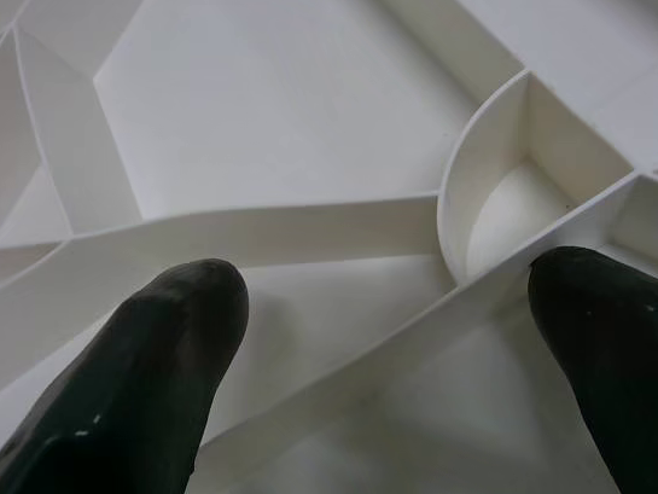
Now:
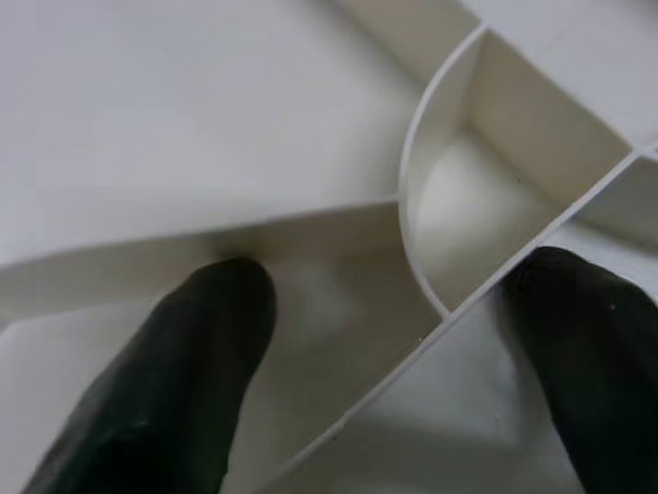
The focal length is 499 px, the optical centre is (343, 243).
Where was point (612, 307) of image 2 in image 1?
on the gripper
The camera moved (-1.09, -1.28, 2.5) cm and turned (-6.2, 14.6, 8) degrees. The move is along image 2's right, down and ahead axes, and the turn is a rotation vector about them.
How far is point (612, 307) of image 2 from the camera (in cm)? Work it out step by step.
Same point in image 1: it moves with the camera, so can't triangulate
Estimated depth ≈ 7.0 cm
